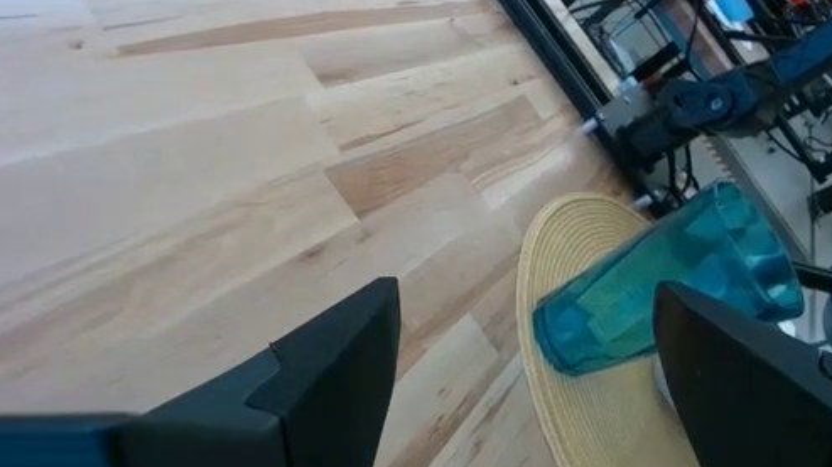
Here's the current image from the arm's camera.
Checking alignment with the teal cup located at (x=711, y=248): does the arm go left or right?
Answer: right
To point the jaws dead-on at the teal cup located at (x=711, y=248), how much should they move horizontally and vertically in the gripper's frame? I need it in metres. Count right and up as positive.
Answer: 0.114, -0.068
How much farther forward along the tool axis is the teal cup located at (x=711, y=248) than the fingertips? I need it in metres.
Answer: 0.184
